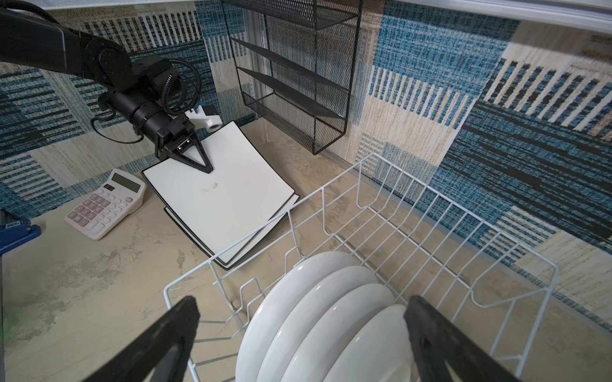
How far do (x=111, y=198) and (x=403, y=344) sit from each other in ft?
2.06

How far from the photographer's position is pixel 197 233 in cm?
41.0

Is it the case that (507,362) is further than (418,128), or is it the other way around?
(418,128)

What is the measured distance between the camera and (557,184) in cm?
34.8

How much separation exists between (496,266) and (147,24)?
36.69 inches

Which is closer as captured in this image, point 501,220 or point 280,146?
point 501,220

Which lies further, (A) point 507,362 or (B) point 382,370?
(A) point 507,362

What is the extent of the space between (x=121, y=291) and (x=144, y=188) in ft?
0.71

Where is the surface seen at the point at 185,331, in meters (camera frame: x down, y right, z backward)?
(0.054, -0.047, -0.086)

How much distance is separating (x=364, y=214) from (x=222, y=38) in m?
0.63

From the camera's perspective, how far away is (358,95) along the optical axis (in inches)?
21.23

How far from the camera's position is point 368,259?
0.43 meters

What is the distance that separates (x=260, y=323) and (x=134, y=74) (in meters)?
0.43

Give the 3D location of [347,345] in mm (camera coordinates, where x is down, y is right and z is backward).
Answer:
(127, 39, -186)

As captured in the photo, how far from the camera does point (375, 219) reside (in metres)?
0.50

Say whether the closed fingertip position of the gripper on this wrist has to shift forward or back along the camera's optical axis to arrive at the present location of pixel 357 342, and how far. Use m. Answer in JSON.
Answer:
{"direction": "forward", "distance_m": 0.091}

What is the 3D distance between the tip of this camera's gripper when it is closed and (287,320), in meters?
0.13

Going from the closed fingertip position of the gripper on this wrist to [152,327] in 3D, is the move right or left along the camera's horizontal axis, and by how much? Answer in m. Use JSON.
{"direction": "left", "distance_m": 0.051}

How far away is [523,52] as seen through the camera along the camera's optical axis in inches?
12.22

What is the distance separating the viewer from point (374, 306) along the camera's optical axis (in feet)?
0.72

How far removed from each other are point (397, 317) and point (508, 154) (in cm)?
35.8

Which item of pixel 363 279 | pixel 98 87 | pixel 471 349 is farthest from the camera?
pixel 98 87

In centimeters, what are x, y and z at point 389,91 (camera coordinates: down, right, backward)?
(-20.2, 19.4, -47.9)

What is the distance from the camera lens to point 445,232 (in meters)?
0.50

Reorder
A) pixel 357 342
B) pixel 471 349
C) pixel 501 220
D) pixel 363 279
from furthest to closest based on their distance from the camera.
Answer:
pixel 501 220 → pixel 363 279 → pixel 357 342 → pixel 471 349

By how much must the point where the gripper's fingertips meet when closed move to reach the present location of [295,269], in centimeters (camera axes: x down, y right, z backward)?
(3.1, -0.7, -13.8)

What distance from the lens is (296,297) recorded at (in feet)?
0.70
